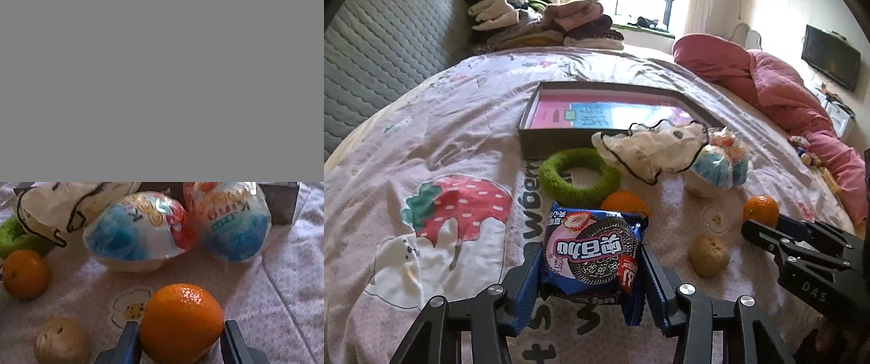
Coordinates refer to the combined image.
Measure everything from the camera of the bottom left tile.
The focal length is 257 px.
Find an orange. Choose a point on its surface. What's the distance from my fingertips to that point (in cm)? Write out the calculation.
Where the fingertips would meet: pixel (184, 333), depth ≈ 12.9 cm
Orange: pixel (181, 325), depth ≈ 9.9 cm
Forward = object depth - fingertip depth = 9.9 - 12.9 = -3.0 cm
Right of the fingertips ≈ -0.2 cm
Down from the fingertips ≈ -1.2 cm
Total distance = √(forward² + right² + down²) = √((-3.0)² + (-0.2)² + (-1.2)²) = 3.2 cm
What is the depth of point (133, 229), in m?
0.136
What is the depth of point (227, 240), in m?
0.155
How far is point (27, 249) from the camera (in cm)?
17.2
